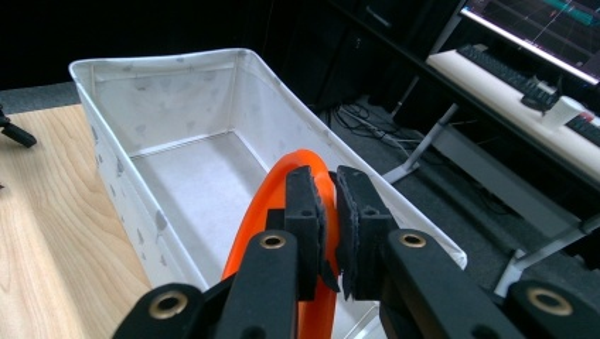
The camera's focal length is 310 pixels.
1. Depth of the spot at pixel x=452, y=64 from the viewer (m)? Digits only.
1.19
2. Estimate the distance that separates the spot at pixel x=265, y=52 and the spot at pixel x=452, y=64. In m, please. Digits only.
0.94
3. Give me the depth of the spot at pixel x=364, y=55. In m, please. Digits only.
1.85
